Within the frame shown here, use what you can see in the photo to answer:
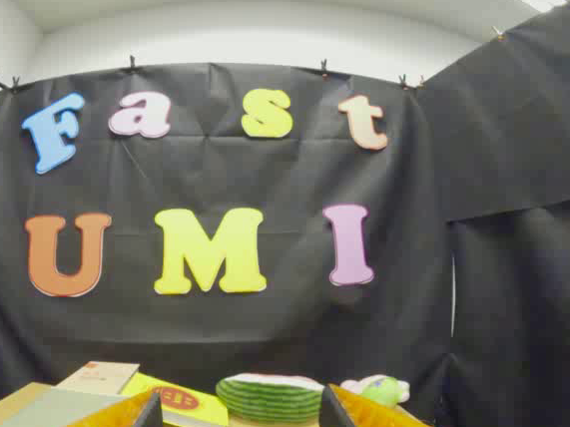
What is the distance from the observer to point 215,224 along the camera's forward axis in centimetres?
107.0

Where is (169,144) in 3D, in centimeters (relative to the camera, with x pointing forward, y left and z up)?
(112.2, 40.7, 30.4)

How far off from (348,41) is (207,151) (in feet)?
3.299

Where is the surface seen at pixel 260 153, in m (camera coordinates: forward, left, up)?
(1.164, 0.084, 0.252)

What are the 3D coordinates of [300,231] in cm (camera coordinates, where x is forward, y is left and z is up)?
(110.1, -5.4, -6.9)

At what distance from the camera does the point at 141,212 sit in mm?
1035

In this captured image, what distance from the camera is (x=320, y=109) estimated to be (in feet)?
4.121

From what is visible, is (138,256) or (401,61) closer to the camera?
(138,256)

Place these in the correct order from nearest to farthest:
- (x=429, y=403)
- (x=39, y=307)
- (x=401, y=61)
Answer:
(x=39, y=307) < (x=429, y=403) < (x=401, y=61)

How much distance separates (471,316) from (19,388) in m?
1.699

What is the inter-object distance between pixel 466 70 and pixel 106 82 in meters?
1.466

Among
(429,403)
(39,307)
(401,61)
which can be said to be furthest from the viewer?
(401,61)

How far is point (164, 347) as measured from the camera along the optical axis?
90.0 cm

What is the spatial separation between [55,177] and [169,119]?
50.2cm

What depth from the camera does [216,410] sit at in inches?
26.06

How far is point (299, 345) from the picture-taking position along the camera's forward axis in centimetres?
100.1

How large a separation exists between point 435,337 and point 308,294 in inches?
21.30

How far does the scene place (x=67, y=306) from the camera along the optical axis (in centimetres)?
87.2

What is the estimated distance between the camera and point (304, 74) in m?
1.305

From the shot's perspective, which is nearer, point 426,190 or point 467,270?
point 467,270

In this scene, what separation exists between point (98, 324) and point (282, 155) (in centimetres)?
92.8

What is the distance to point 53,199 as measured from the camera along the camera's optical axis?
989mm

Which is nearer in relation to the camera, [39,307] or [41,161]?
[39,307]
